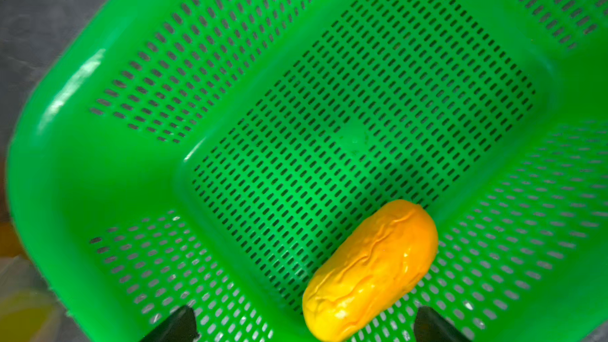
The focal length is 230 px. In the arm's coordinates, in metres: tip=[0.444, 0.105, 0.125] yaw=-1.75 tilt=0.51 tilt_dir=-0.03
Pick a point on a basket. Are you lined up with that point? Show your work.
Basket: at (67, 160)
Going straight down, the gripper lands at: (319, 253)
Gap right in the image ≈ -0.139 m
Gap up in the image ≈ 0.064 m
Image right, in the arm's axes = (cos(yaw), sin(yaw)) = (cos(-1.75), sin(-1.75)) = (-0.178, -0.984)
Image up, in the arm's axes = (-sin(yaw), cos(yaw)) = (0.984, -0.178)
Move = gap right × image right + gap up × image up = -0.139 × (-0.178, -0.984) + 0.064 × (0.984, -0.178) = (0.088, 0.125) m
New position = tip + move = (0.444, 0.105) + (0.088, 0.125) = (0.532, 0.230) m
Distance to move = √(0.088² + 0.125²) = 0.153 m
Lined up (within 0.02 m)? 0.153 ≥ 0.02, so no
